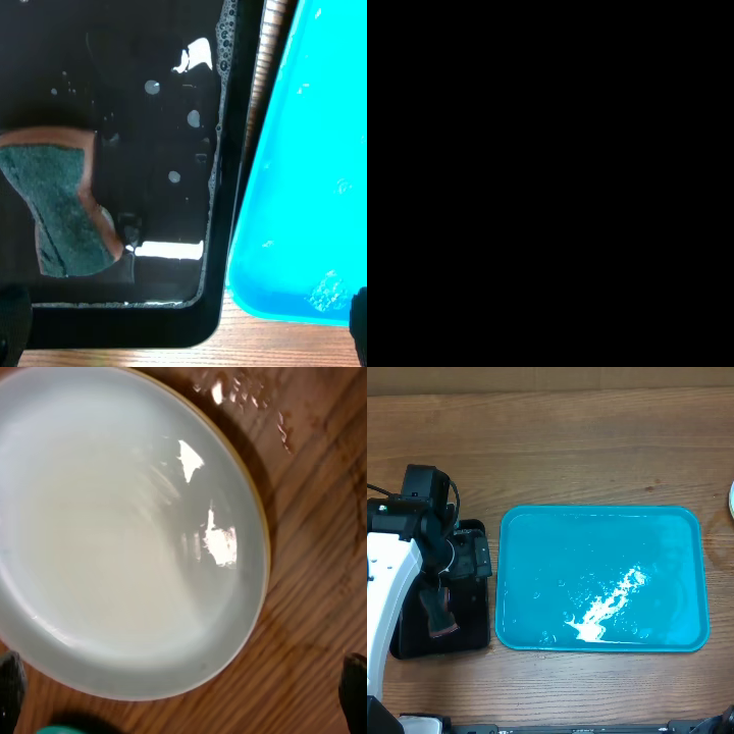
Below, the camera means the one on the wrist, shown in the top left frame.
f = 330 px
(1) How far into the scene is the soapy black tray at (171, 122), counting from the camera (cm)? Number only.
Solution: 20.6
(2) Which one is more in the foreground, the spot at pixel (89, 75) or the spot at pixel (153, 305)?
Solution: spot at pixel (89, 75)
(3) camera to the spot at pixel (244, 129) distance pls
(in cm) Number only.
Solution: 19.5
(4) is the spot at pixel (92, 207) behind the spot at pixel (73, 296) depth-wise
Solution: No.
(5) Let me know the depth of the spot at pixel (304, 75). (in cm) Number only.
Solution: 20.5
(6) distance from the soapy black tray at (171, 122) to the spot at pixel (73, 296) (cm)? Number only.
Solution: 14.8
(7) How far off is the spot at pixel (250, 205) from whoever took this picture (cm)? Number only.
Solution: 23.7
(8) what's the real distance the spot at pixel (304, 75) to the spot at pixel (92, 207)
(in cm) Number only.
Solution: 15.8
